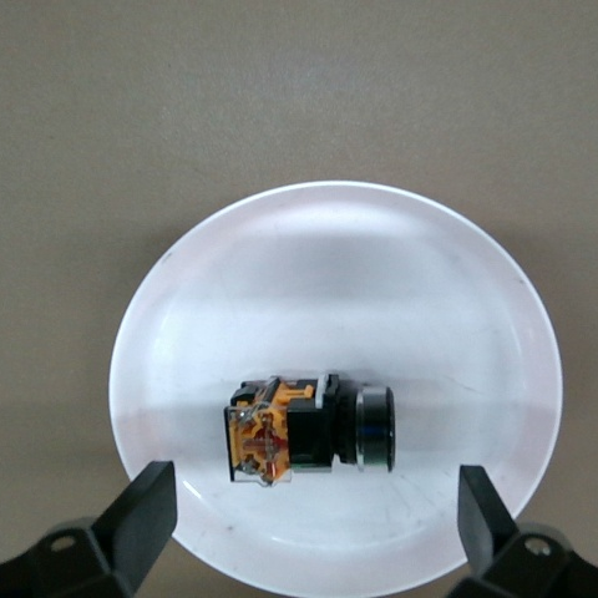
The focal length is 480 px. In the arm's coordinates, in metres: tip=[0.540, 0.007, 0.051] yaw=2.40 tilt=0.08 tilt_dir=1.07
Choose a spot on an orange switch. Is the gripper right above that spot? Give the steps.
Orange switch: pixel (307, 427)
Where the gripper would land: (323, 441)
Error right in the picture ≈ -0.007 m
Error up in the picture ≈ 0.006 m
Picture right, in the arm's axes = (cos(yaw), sin(yaw)) = (cos(2.40), sin(2.40)) = (-0.737, 0.675)
Picture up, in the arm's axes = (-sin(yaw), cos(yaw)) = (-0.675, -0.737)
Move = error right × picture right + error up × picture up = -0.007 × (-0.737, 0.675) + 0.006 × (-0.675, -0.737) = (0.001, -0.009) m
Goal = tip + move = (0.540, 0.007) + (0.001, -0.009) = (0.541, -0.002) m
Distance to move = √(0.001² + (-0.009)²) = 0.009 m
Lined up (within 0.02 m)? 0.009 < 0.02, so yes
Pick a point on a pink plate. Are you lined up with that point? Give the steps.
Pink plate: pixel (325, 249)
Where the gripper would land: (323, 441)
Error right in the picture ≈ 0.001 m
Error up in the picture ≈ 0.073 m
Picture right, in the arm's axes = (cos(yaw), sin(yaw)) = (cos(2.40), sin(2.40)) = (-0.737, 0.675)
Picture up, in the arm's axes = (-sin(yaw), cos(yaw)) = (-0.675, -0.737)
Move = error right × picture right + error up × picture up = 0.001 × (-0.737, 0.675) + 0.073 × (-0.675, -0.737) = (-0.050, -0.053) m
Goal = tip + move = (0.540, 0.007) + (-0.050, -0.053) = (0.490, -0.046) m
Distance to move = √((-0.050)² + (-0.053)²) = 0.073 m
Lined up (within 0.02 m)? 0.073 ≥ 0.02, so no
